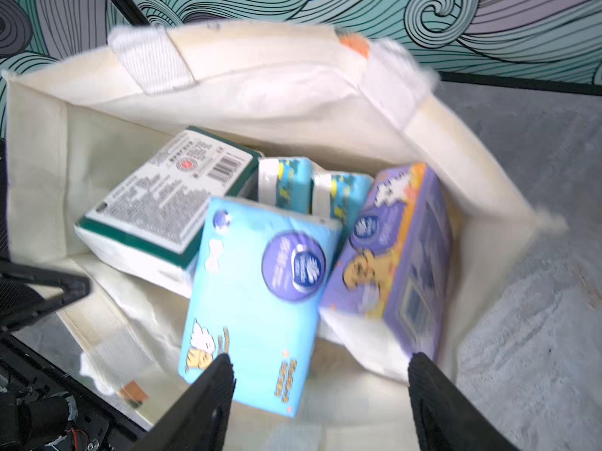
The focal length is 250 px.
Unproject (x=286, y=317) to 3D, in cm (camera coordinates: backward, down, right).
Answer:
(-15.1, 5.1, -0.8)

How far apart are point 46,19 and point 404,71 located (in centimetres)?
77.6

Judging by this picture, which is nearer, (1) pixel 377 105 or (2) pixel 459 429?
(2) pixel 459 429

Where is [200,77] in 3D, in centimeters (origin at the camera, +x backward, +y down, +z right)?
(-16.2, -8.6, -6.2)

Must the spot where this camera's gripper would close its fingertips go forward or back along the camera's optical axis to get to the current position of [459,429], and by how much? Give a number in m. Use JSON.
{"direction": "back", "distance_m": 0.035}

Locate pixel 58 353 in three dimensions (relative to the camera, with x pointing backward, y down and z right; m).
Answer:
(-0.505, 0.224, -0.453)

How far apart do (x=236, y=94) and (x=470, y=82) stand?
50.8cm

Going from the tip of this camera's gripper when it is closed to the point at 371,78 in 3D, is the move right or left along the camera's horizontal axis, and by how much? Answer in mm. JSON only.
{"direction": "right", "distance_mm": 31}

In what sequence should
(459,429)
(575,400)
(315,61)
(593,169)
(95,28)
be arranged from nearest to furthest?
(459,429) < (315,61) < (575,400) < (593,169) < (95,28)

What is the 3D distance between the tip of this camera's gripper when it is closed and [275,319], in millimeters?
61

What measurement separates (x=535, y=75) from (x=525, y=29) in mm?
90

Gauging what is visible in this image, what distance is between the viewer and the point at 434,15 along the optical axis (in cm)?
42.6

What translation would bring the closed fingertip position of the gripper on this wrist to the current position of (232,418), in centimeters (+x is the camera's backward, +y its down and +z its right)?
(-8.4, 7.5, -5.3)

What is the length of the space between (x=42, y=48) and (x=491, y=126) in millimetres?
891

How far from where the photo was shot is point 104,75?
181mm

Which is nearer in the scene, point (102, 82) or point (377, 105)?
point (377, 105)

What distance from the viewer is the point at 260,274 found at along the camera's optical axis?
0.152 m

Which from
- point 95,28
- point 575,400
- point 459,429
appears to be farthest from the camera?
point 95,28

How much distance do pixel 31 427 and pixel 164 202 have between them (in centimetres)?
48.9

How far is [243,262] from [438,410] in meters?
0.115

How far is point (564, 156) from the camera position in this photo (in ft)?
1.232

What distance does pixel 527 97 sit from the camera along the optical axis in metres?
0.418

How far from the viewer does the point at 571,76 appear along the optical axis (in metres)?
0.411

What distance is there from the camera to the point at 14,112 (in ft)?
0.616

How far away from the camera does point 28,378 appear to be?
1.637ft

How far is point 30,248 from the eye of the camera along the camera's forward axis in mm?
203

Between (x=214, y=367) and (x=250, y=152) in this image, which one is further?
(x=250, y=152)
